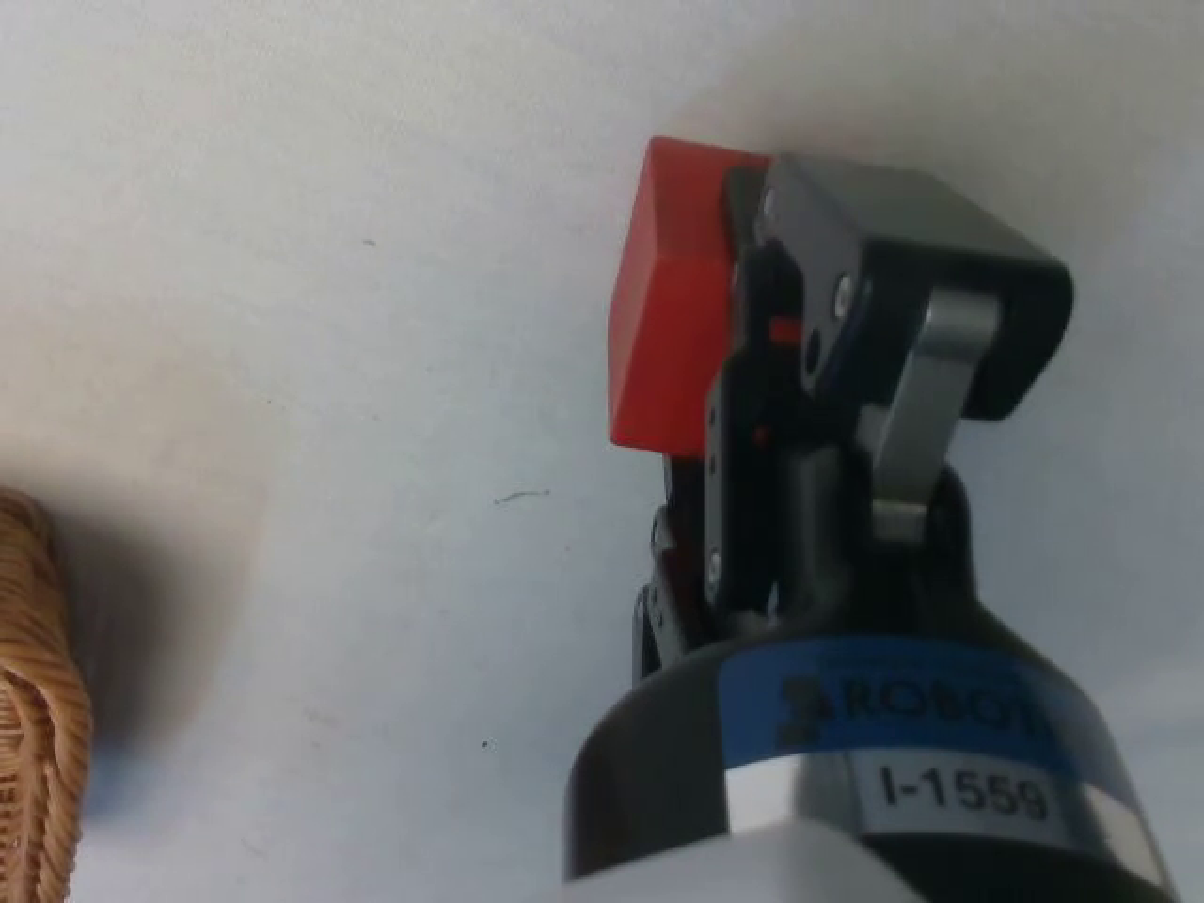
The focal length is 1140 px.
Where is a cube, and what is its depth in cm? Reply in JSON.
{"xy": [668, 301], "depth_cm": 22.0}
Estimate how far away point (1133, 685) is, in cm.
38.5
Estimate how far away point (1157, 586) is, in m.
0.351
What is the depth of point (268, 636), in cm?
37.0
